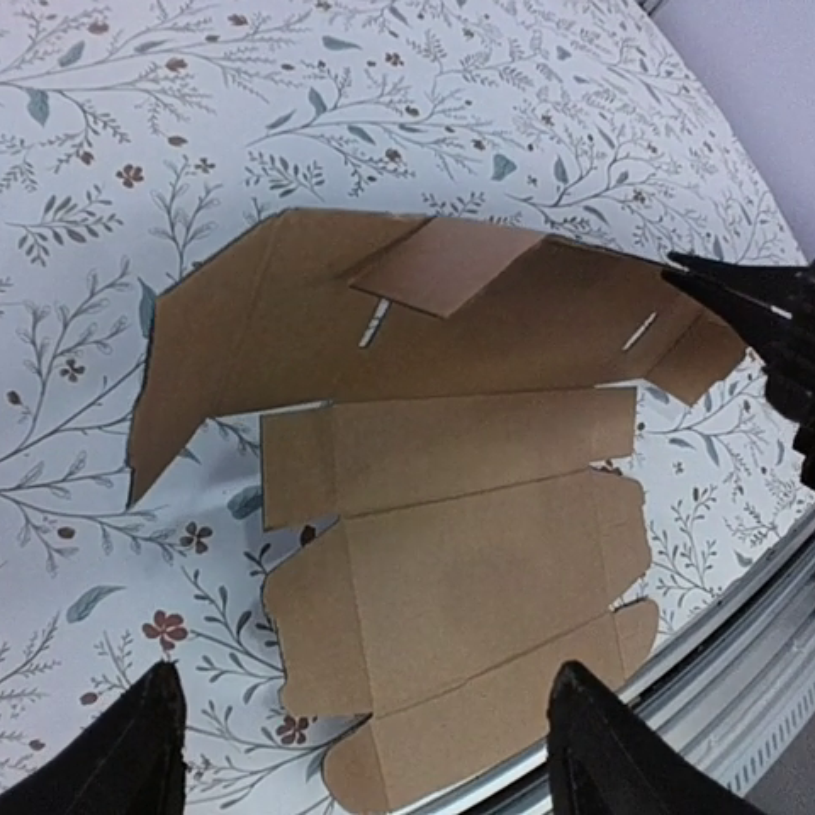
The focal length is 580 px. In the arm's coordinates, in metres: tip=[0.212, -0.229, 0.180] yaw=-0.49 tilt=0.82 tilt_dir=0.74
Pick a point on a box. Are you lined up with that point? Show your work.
Box: at (476, 561)
Spot straight below the gripper: (239, 627)
Error right in the image ≈ 0.109 m
Error up in the image ≈ 0.033 m
Image right, in the arm's axes = (cos(yaw), sin(yaw)) = (cos(-0.49), sin(-0.49)) = (0.882, -0.471)
Image up, in the arm's axes = (-sin(yaw), cos(yaw)) = (0.471, 0.882)
Move = error right · image right + error up · image up = 0.109 · (0.882, -0.471) + 0.033 · (0.471, 0.882) = (0.112, -0.022) m
New position = tip + move = (0.212, -0.229) + (0.112, -0.022) = (0.324, -0.251) m
Length of the move = √(0.112² + (-0.022)²) = 0.114 m
Lined up (within 0.02 m)? 0.114 ≥ 0.02, so no
